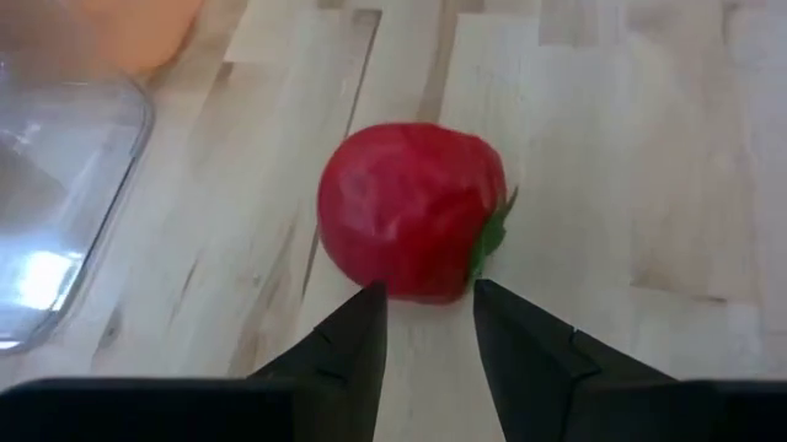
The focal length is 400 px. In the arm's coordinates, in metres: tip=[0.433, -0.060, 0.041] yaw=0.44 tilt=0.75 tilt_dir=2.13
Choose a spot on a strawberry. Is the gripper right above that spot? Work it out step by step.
Strawberry: pixel (412, 227)
Spot straight below the gripper: (435, 307)
Offset right in the picture ≈ -0.005 m
Offset up in the picture ≈ 0.019 m
Picture right, in the arm's axes = (cos(yaw), sin(yaw)) = (cos(0.44), sin(0.44)) = (0.905, 0.426)
Picture up, in the arm's axes = (-sin(yaw), cos(yaw)) = (-0.426, 0.905)
Move = offset right × picture right + offset up × picture up = -0.005 × (0.905, 0.426) + 0.019 × (-0.426, 0.905) = (-0.013, 0.015) m
Goal = tip + move = (0.433, -0.060) + (-0.013, 0.015) = (0.420, -0.045) m
Distance to move = √((-0.013)² + 0.015²) = 0.01985 m
Lined up (within 0.02 m)? 0.01985 < 0.02, so yes
